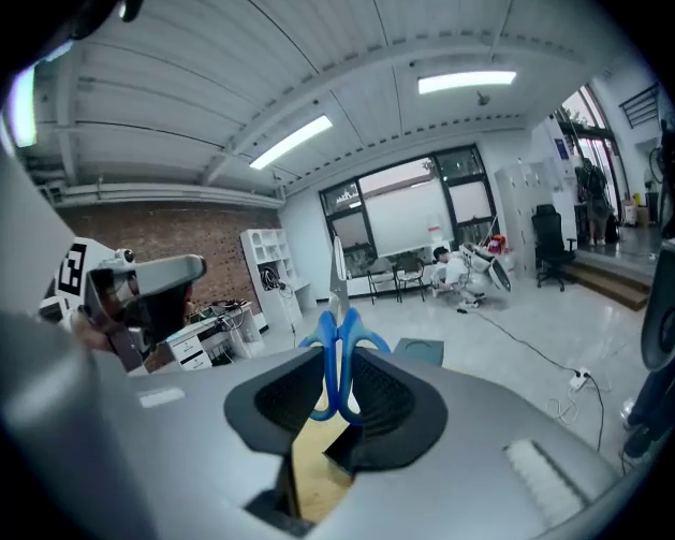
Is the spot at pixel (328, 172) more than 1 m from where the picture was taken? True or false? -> true
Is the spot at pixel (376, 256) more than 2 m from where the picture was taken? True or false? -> true
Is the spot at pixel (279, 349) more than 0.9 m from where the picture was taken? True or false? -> true
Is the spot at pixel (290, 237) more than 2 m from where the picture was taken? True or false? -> true
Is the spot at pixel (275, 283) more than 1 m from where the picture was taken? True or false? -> true
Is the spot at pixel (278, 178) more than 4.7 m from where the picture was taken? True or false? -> false
